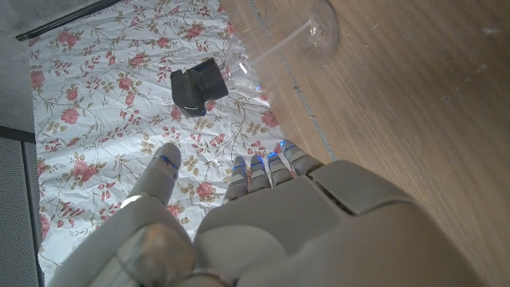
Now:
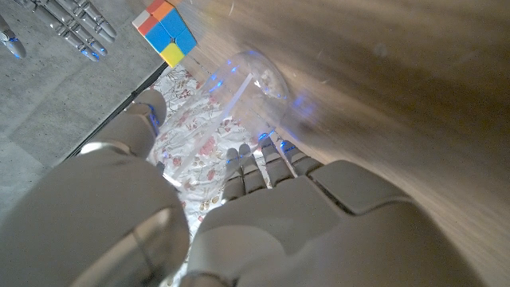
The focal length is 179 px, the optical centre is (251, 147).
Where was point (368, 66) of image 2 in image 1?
[398, 44]
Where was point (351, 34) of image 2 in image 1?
[399, 22]
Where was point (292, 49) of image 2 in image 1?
[358, 16]
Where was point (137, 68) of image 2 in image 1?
out of view
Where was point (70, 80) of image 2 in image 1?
out of view
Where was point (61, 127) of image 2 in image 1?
out of view
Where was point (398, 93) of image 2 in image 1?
[404, 64]
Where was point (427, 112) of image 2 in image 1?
[411, 78]
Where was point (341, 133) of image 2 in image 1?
[357, 87]
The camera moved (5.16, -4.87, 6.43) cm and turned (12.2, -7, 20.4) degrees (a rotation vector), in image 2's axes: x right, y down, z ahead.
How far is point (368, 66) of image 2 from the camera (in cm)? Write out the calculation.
Match in image 1: (398, 44)
Lens distortion: small, but non-square pixels can throw off triangulation
Estimated depth ~ 6.7 cm
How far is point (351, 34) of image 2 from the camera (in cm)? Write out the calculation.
Match in image 1: (399, 22)
Lens distortion: small, but non-square pixels can throw off triangulation
Estimated depth ~ 6.3 cm
